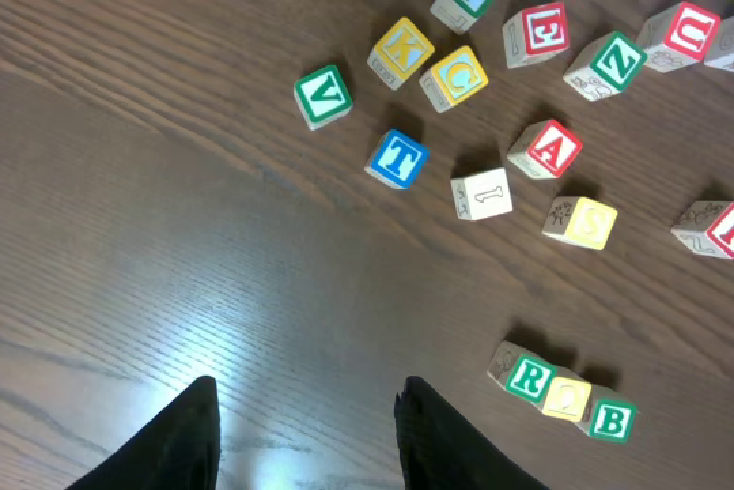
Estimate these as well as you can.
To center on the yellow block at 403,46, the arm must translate right.
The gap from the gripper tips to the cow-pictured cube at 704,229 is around 354 mm.
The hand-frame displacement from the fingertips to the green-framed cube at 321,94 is 11 mm to the right, 34 mm up and 232 mm forward.
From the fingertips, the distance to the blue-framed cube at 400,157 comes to 228 mm.
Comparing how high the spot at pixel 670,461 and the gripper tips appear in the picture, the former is lower.
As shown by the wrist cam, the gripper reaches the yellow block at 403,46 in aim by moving up.
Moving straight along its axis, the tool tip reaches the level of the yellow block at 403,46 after 243 mm.
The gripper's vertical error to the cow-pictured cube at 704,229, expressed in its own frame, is 52 mm down.
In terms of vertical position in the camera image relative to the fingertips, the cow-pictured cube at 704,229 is further up.
